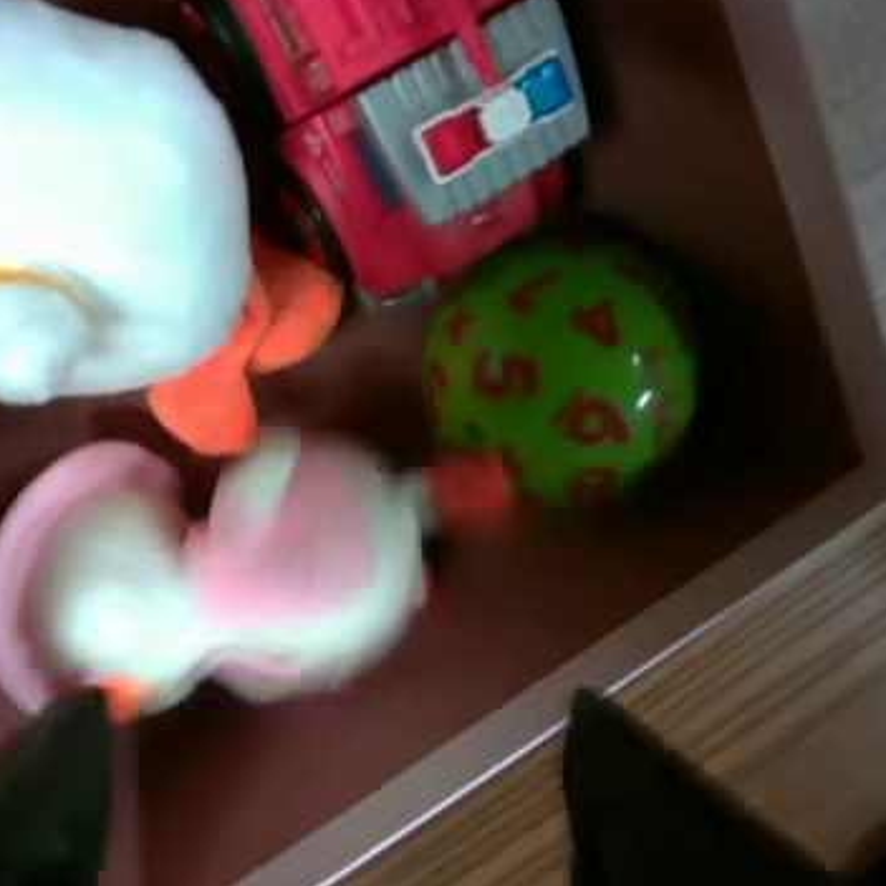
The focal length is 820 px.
How far are you from the red toy? Measure from the fingertips. Report lengths in millimetres.
Answer: Roughly 107 millimeters
